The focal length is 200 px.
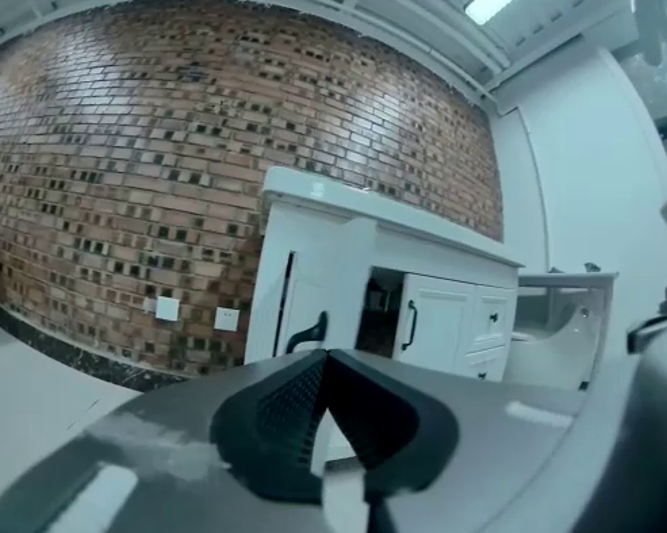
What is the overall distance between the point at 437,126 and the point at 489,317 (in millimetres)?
1274

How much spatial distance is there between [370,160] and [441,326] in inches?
32.97

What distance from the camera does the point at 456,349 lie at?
22.56 inches

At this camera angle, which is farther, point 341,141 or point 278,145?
point 341,141

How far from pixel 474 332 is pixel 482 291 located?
0.447 feet

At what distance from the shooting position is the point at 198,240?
2.268 ft

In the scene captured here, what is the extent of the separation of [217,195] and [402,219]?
70.4cm

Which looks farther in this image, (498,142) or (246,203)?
(498,142)

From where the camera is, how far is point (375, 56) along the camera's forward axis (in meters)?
0.979

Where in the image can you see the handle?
[305, 333]

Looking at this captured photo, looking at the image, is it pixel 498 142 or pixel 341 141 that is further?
pixel 498 142

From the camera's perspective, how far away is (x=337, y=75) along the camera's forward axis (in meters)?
0.888

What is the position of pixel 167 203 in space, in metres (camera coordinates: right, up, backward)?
(-0.660, 0.237, -0.637)

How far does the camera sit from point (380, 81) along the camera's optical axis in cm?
99.1

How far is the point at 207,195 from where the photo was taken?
0.697m

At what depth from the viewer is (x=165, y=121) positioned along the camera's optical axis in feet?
1.969

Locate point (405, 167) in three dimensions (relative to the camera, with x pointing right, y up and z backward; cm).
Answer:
(41.3, 55.2, -104.3)

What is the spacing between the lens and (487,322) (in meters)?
0.639
